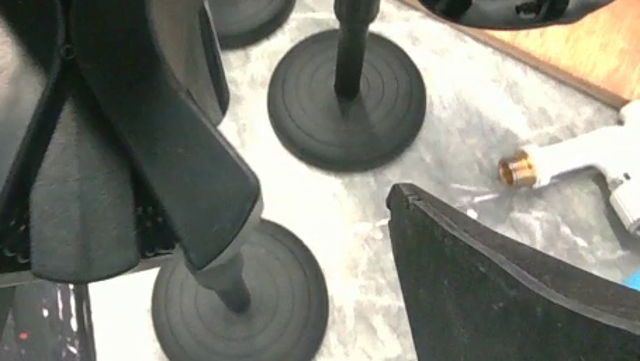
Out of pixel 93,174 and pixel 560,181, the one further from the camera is pixel 560,181.
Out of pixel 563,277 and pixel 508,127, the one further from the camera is pixel 508,127.
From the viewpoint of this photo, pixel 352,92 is 414 millimeters away.
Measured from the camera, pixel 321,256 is 403 millimeters away.
